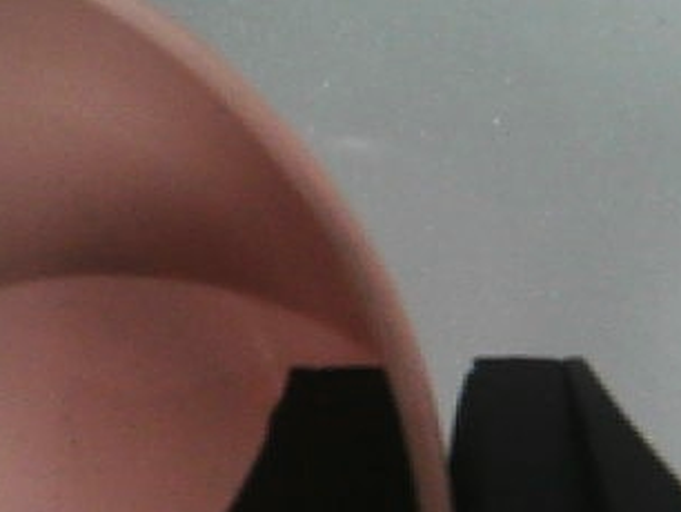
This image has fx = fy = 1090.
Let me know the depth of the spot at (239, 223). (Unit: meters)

0.163 m

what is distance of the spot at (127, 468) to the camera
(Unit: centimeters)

16.8 cm

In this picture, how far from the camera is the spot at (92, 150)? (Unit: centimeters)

16.0 cm

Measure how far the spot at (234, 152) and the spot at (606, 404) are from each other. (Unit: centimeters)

7.9 cm

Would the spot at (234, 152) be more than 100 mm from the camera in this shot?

yes

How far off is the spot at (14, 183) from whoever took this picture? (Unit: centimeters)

16.3 cm

